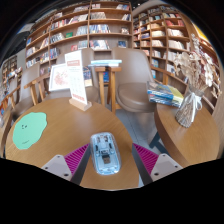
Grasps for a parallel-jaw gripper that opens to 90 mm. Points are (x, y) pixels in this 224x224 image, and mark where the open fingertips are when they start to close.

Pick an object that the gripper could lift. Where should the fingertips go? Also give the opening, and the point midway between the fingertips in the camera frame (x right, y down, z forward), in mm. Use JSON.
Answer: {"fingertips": [[87, 158], [119, 152]], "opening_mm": 70, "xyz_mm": [-17, 92, 165]}

